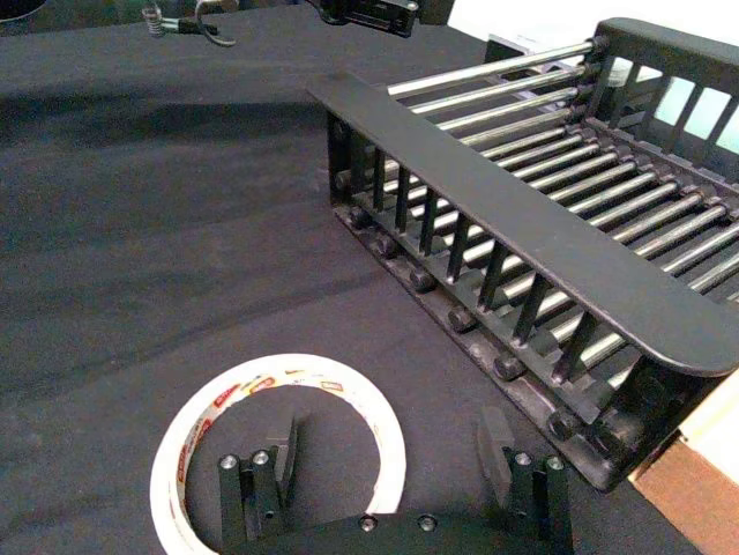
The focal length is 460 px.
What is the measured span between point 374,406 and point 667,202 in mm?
260

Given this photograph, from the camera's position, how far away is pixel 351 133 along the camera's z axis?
25.0cm

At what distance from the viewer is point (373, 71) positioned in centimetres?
48.8

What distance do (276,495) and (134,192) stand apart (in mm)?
253

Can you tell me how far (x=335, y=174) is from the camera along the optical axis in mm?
276

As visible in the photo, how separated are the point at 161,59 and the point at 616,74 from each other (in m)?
0.475

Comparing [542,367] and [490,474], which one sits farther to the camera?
[542,367]

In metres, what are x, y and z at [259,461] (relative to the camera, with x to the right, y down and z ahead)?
(-0.038, 0.059, 0.151)

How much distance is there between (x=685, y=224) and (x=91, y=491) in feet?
1.103

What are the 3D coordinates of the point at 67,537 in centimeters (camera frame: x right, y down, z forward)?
(-10.5, 8.7, 15.5)

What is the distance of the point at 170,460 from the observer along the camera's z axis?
0.162 m

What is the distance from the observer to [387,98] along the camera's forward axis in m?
0.215

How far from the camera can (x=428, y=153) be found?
17.7 centimetres

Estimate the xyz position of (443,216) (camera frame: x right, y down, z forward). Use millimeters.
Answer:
(43, -40, 272)

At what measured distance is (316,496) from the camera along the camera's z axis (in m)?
0.166

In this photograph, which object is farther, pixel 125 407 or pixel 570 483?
pixel 125 407

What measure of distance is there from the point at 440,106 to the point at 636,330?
0.207m

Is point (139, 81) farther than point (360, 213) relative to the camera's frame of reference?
Yes

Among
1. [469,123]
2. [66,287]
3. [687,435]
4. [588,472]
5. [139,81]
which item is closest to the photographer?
[687,435]

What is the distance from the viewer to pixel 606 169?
337 millimetres

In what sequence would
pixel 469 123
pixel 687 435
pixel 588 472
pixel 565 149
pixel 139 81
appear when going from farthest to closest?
1. pixel 139 81
2. pixel 565 149
3. pixel 469 123
4. pixel 588 472
5. pixel 687 435

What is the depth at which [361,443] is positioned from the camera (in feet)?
0.591

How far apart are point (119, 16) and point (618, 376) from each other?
0.784 m
